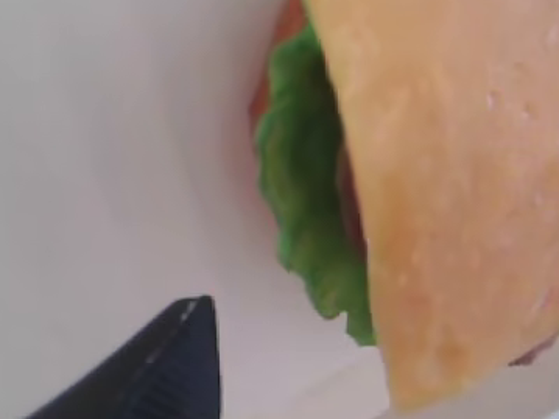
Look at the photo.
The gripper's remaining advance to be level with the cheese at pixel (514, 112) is 29 mm.
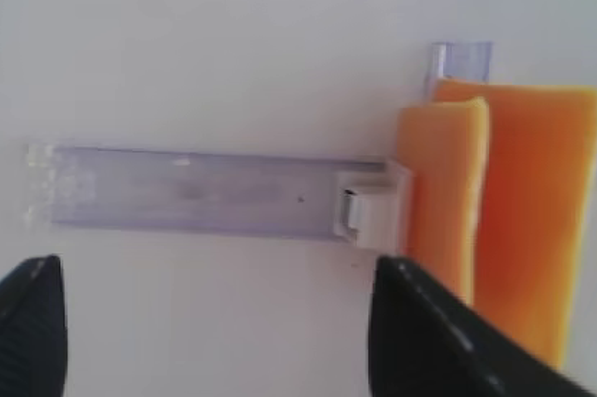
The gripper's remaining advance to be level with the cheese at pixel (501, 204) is 95 mm.
